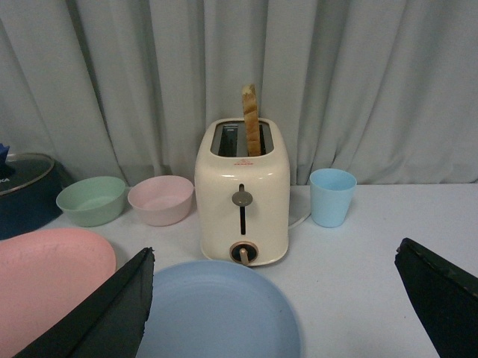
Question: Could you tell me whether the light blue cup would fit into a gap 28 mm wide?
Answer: No.

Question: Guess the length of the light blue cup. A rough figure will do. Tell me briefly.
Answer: My estimate is 101 mm.

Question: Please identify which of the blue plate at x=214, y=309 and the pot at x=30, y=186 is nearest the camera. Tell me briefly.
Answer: The closer one is the blue plate.

